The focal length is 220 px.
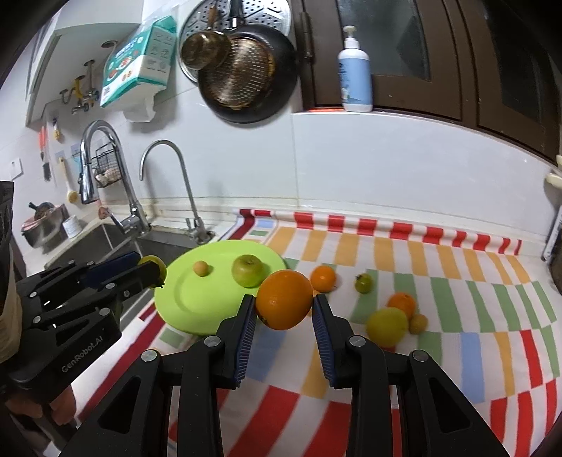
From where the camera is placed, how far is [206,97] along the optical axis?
0.36 m

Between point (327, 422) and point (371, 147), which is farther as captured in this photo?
point (371, 147)

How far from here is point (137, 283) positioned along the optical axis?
125 mm

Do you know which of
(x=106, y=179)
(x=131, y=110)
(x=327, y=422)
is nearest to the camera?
(x=327, y=422)

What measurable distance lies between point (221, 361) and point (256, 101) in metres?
0.41

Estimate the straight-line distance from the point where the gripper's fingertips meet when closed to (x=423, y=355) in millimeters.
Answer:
86

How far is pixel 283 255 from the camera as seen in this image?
0.40m

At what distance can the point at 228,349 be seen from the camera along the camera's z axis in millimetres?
71

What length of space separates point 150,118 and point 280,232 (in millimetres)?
468

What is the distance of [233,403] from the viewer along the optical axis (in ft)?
0.59

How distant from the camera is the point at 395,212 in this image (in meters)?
0.40

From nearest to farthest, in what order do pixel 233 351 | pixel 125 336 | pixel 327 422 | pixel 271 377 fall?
pixel 233 351 → pixel 327 422 → pixel 271 377 → pixel 125 336

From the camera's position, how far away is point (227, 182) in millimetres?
509

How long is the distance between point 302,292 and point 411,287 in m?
0.27

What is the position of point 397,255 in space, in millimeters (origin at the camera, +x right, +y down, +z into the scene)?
(213, 25, 367)

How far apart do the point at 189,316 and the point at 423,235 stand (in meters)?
0.45

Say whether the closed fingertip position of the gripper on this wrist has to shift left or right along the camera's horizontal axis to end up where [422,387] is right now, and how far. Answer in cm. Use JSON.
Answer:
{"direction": "right", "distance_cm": 4.0}

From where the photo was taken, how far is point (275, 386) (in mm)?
196

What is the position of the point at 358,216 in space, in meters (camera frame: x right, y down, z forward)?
(0.151, -0.052, 0.421)

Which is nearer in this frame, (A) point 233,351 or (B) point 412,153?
(A) point 233,351

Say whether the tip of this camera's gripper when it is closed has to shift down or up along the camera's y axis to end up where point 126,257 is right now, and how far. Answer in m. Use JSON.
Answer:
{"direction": "up", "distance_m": 0.023}

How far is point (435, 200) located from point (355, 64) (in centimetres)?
30.6

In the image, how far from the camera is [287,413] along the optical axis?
6.64 inches

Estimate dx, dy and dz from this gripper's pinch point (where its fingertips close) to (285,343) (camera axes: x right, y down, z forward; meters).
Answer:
(0.001, 0.088, 0.116)

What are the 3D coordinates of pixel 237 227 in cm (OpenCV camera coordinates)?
(-11.1, -3.4, 51.4)

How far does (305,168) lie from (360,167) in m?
0.11

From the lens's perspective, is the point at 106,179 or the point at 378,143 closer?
the point at 378,143
